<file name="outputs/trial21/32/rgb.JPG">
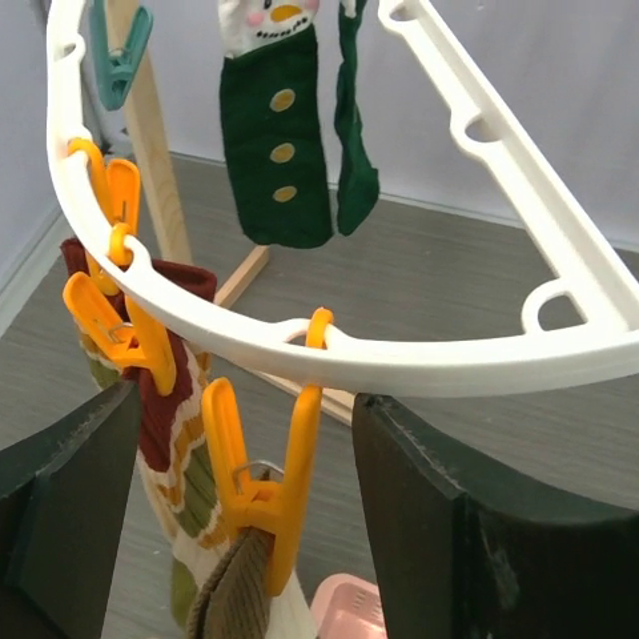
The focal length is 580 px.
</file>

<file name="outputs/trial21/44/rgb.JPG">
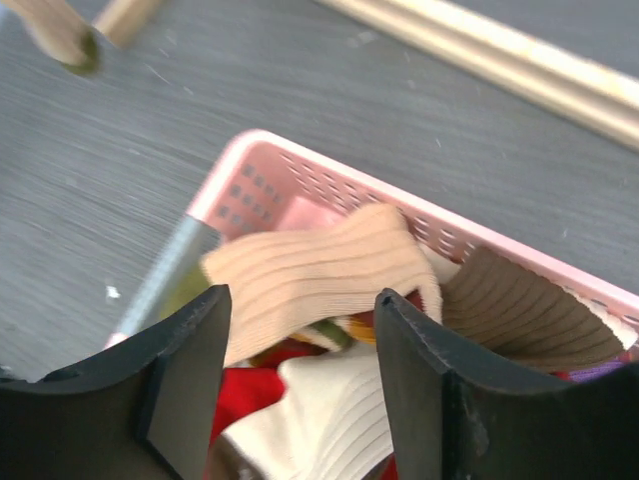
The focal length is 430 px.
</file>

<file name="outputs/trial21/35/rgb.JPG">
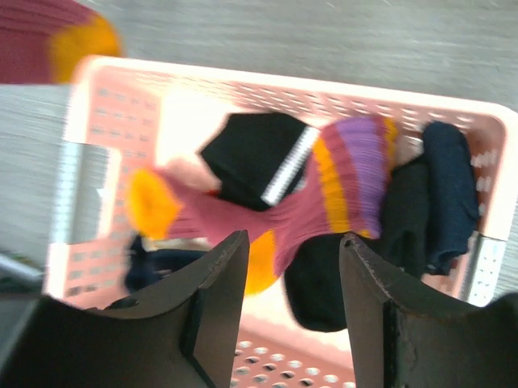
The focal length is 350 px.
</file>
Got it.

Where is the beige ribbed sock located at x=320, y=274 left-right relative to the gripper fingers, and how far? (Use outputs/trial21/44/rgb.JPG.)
For the beige ribbed sock located at x=320, y=274: 0.4 inches to the right.

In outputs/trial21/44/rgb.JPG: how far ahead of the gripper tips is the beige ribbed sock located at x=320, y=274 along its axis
Roughly 1.9 inches.

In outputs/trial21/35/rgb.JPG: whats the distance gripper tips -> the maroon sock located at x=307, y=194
About 2.5 inches from the maroon sock located at x=307, y=194.

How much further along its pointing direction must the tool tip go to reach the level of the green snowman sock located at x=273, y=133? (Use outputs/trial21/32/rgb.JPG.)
9.6 inches ahead.

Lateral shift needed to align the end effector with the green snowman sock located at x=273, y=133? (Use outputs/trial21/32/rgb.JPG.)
For the green snowman sock located at x=273, y=133: 0.7 inches to the right.

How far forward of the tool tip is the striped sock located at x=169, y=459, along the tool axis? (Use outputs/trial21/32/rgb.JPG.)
0.4 inches.

